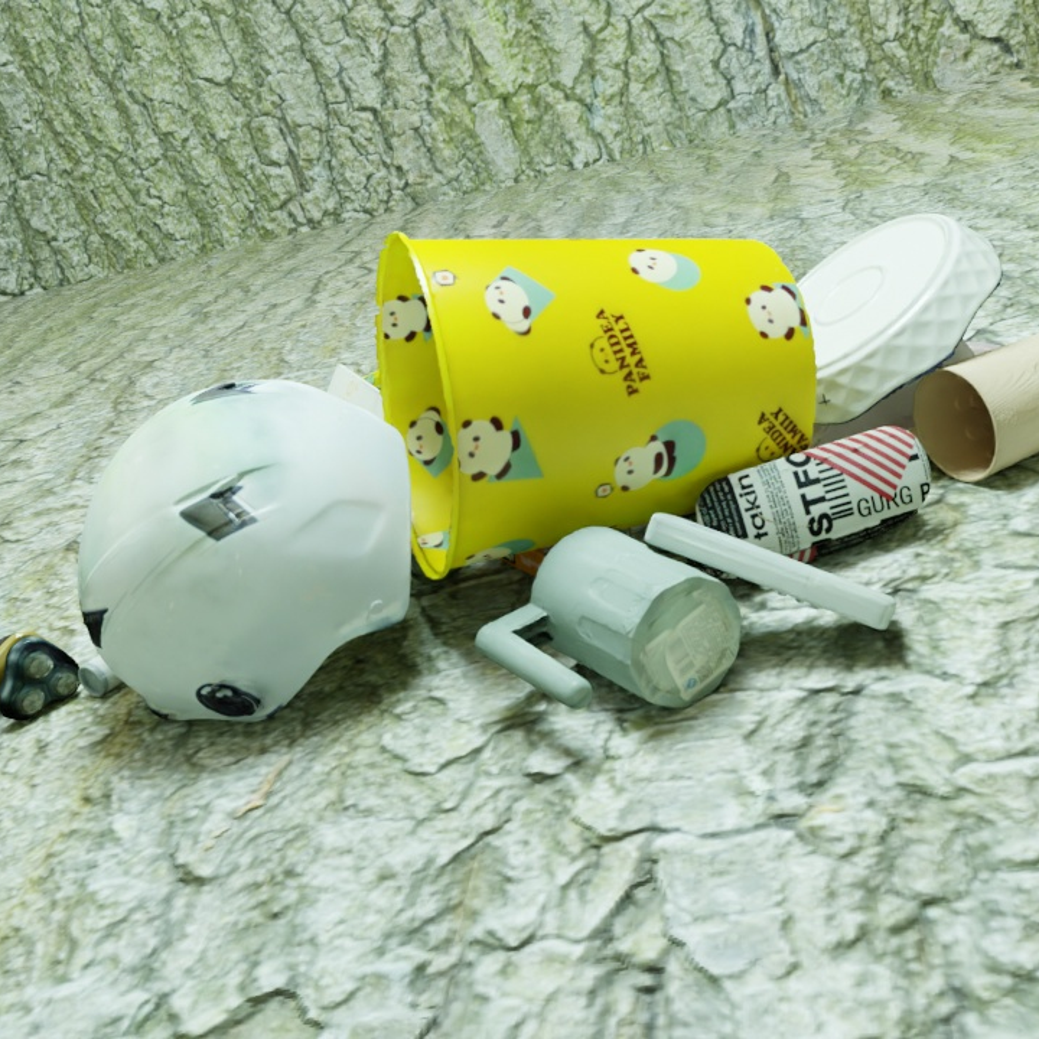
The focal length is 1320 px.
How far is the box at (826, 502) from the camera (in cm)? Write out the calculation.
Opposite edges: (695, 521), (923, 447)
Actual size ~ 16.1 cm
Size in pixels = sqrt((923 - 695)**2 + (521 - 447)**2) = 240 px
Depth = focal length * actual size / size in pixels = 1320 * 16.1 / 240 = 88.6 cm
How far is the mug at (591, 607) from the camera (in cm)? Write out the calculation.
Opposite edges: (476, 636), (739, 636)
Actual size ~ 15.3 cm
Size in pixels = 739 - 476 = 263 px
Depth = focal length * actual size / size in pixels = 1320 * 15.3 / 263 = 76.8 cm
